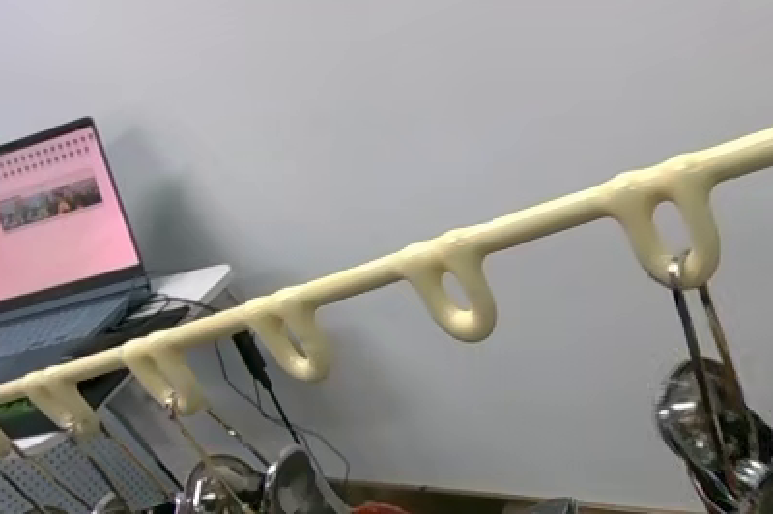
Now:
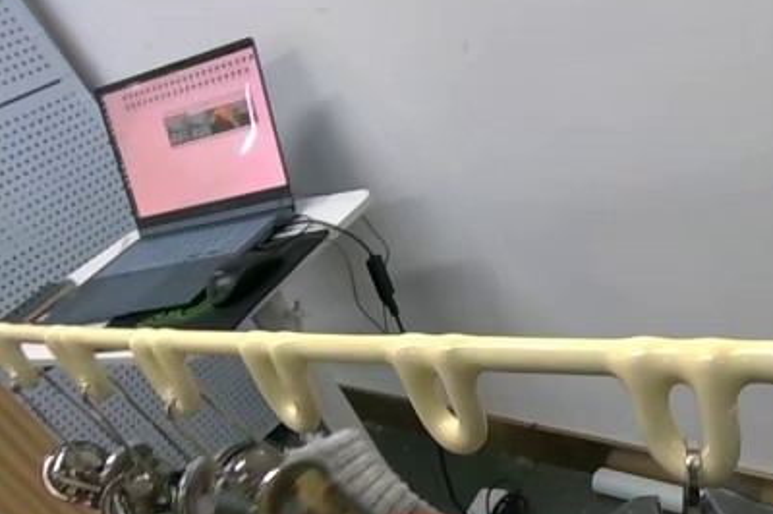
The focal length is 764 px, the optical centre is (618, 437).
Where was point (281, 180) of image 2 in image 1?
[132, 260]
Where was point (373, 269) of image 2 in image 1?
[241, 344]
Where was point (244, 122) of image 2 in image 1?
[86, 203]
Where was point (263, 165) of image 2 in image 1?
[112, 245]
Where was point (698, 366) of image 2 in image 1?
moved
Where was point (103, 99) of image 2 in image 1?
out of view
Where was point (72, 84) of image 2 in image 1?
out of view
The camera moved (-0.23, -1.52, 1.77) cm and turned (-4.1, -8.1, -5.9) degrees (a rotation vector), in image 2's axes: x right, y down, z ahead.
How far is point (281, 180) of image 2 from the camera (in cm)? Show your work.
Match in image 1: (132, 260)
Lens distortion: small
Without the rotation = (132, 260) rotated by (4.1, 8.1, 5.9) degrees = (286, 175)
Disparity in x = 286 - 281 = 5 px, too small to triangulate
Estimated depth ≈ 107.7 cm
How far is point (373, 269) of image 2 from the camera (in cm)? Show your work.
Match in image 1: (241, 344)
Lens distortion: small
Without the rotation = (241, 344) rotated by (4.1, 8.1, 5.9) degrees = (377, 263)
Disparity in y = 263 - 269 = -6 px, too small to triangulate
Estimated depth ≈ 102.4 cm
